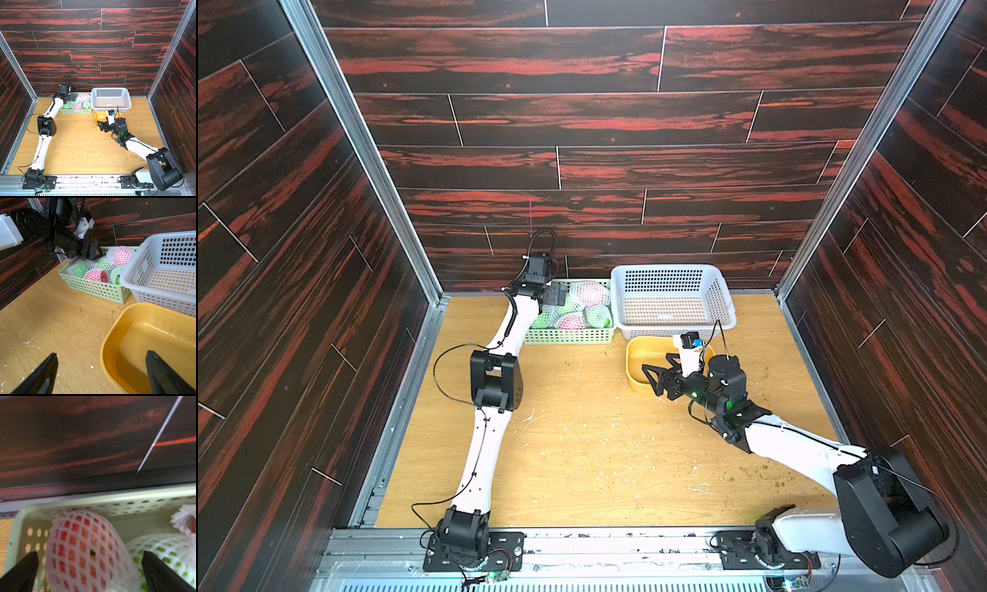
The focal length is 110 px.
**Question:** In this wrist-cam shot, is the netted green apple @ column 164, row 546 on the left or the right side of the fingers? Answer in a sentence.
**Answer:** Relative to the gripper, the netted green apple @ column 164, row 546 is on the right.

**Question:** How far forward must the end effector still travel before its fingertips draw even with the netted green apple @ column 164, row 546 (mm)? Answer in a sentence.
**Answer:** The netted green apple @ column 164, row 546 lies ahead of the gripper tips, along the gripper axis, by 13 mm.

